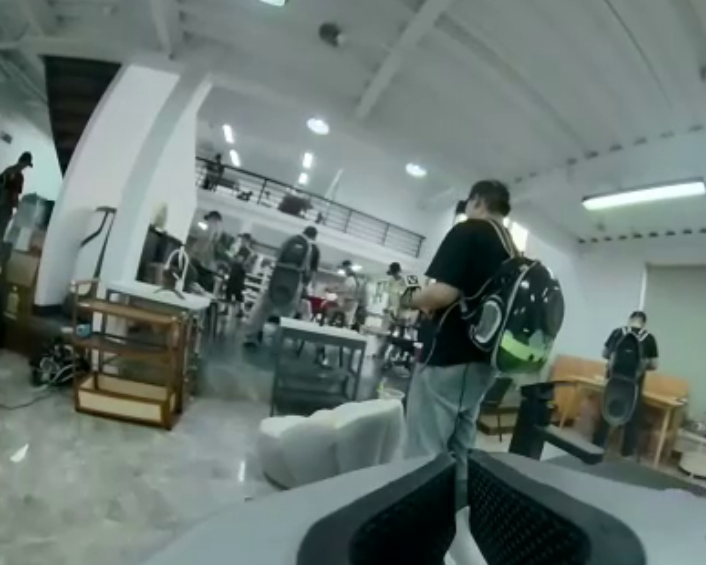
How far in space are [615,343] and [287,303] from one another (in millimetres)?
3478

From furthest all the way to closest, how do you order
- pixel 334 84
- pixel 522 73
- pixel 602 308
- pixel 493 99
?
1. pixel 602 308
2. pixel 334 84
3. pixel 493 99
4. pixel 522 73

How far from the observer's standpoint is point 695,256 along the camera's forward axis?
5.684 ft

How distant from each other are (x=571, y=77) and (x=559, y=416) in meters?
3.956

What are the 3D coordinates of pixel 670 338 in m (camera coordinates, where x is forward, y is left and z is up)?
(1.941, -3.947, -0.603)

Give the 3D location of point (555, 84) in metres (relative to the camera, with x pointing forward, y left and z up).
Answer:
(1.459, -1.308, 1.537)

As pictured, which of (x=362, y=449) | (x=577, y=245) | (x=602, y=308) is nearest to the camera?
(x=362, y=449)

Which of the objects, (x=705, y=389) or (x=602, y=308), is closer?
(x=705, y=389)

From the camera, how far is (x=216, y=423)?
1845mm

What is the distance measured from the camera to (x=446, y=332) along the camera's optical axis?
0.998m

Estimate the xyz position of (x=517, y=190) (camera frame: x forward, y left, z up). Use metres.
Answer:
(2.830, -1.846, 1.167)

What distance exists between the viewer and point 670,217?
1.839 meters

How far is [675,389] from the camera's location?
1538 mm

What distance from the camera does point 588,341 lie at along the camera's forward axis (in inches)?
119.58

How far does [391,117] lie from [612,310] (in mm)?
3909

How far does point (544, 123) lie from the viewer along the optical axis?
1.848 meters

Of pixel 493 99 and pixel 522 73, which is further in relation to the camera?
pixel 493 99

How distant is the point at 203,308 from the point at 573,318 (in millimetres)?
4756

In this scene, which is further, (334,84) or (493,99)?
(334,84)

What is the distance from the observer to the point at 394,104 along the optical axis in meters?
2.465

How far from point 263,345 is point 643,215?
485.9 cm

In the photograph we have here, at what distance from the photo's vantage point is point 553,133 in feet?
6.248

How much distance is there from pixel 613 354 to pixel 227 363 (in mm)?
3634
